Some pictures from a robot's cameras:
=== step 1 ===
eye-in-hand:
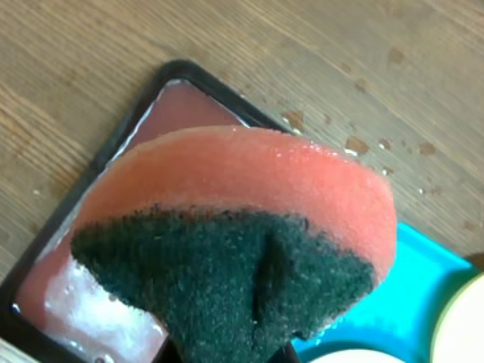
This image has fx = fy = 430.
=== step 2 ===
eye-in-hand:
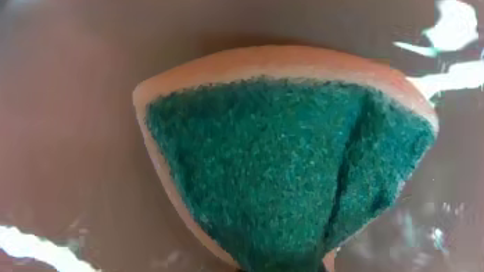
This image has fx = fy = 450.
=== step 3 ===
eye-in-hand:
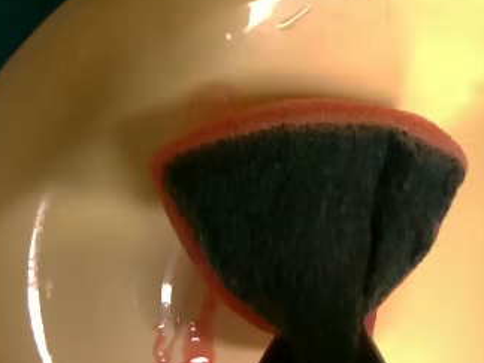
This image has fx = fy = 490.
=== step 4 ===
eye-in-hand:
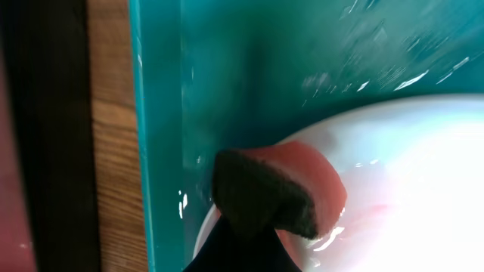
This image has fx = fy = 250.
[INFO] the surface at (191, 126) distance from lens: 0.12 meters.
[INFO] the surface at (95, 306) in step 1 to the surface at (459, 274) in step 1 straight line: 0.35 meters.
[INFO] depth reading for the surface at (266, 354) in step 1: 0.07 meters.
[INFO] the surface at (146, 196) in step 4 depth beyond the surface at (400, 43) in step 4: 0.04 meters.
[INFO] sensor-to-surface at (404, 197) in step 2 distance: 0.11 meters.
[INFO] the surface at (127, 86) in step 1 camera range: 0.39 meters.
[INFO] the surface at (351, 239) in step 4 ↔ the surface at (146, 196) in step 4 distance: 0.11 meters.
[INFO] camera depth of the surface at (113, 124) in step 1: 0.39 meters.
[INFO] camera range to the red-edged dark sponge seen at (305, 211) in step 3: 0.08 meters.
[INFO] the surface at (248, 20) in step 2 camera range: 0.11 meters.
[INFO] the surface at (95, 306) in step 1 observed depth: 0.38 meters.
